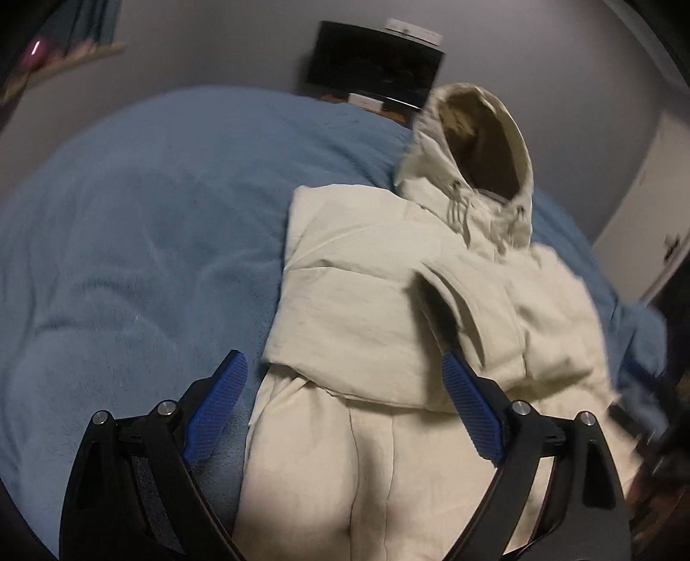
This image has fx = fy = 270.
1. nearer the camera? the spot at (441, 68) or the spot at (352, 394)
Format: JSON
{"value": "spot at (352, 394)"}
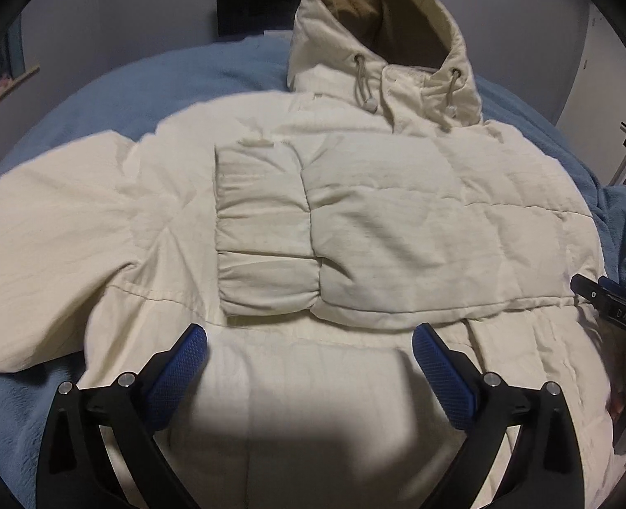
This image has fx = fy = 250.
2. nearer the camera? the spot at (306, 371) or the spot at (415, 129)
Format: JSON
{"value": "spot at (306, 371)"}
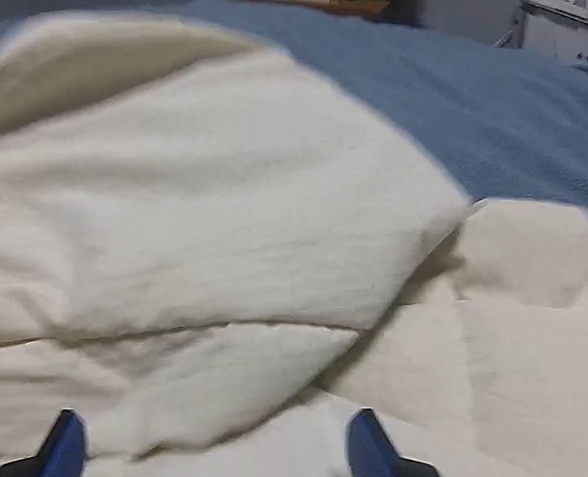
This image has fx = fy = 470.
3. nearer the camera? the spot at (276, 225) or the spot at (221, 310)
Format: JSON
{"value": "spot at (221, 310)"}
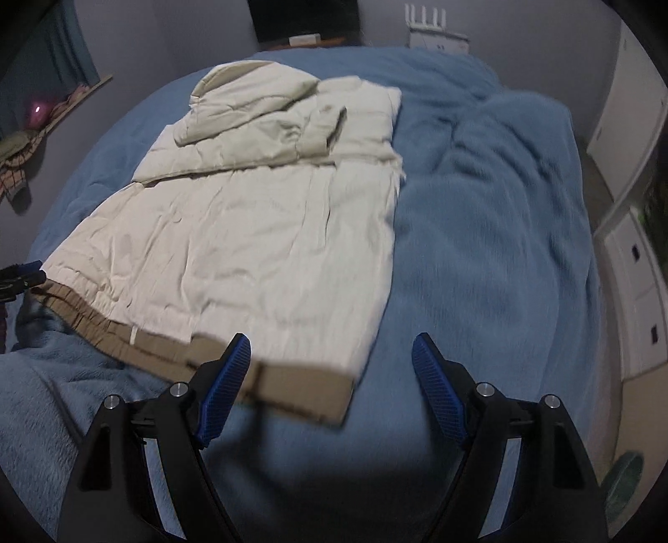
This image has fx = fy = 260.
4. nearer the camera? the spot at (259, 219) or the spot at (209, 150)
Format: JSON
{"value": "spot at (259, 219)"}
